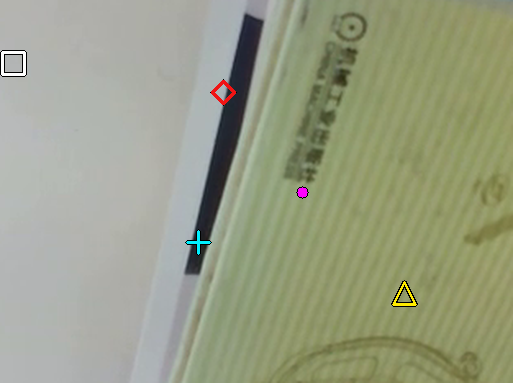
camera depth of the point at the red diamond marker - 25.5 cm
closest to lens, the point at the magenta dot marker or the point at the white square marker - The point at the magenta dot marker
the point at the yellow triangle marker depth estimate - 24.7 cm
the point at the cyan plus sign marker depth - 28.1 cm
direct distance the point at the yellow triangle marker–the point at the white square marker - 13.8 cm
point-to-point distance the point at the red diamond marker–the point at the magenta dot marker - 4.0 cm
